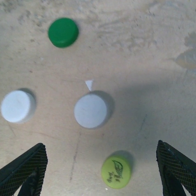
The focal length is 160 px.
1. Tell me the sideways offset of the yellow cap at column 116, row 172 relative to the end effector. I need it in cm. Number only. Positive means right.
1.5
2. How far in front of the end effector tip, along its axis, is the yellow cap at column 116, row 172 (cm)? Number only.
3.3
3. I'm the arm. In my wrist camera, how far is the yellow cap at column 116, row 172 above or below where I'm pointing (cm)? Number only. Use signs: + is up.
-6.3
